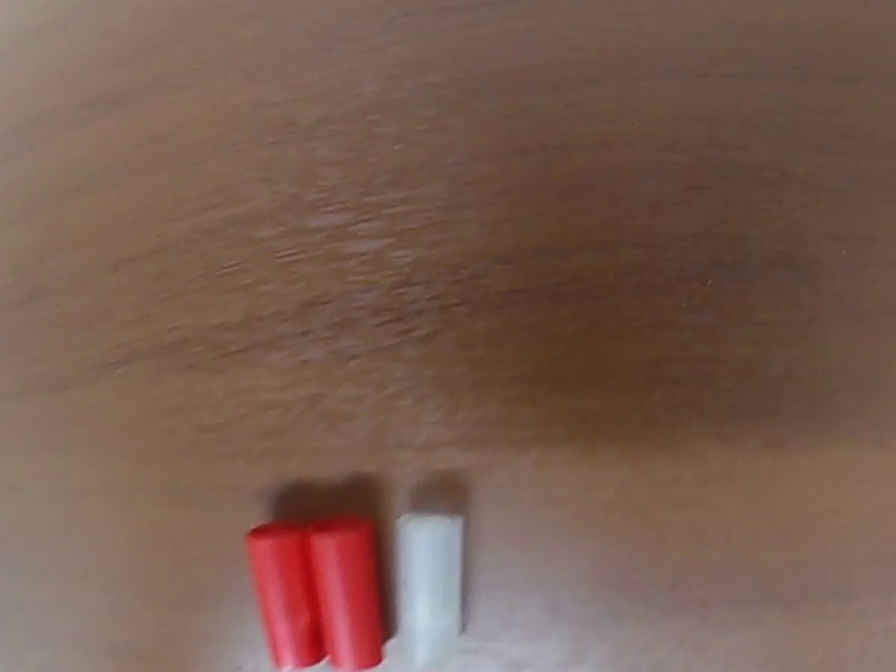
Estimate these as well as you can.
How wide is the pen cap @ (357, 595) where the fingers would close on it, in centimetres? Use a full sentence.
The pen cap @ (357, 595) is approximately 1.7 cm in width.
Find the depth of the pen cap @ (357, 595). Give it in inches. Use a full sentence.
Measured from the camera, the pen cap @ (357, 595) is 5.9 in away.
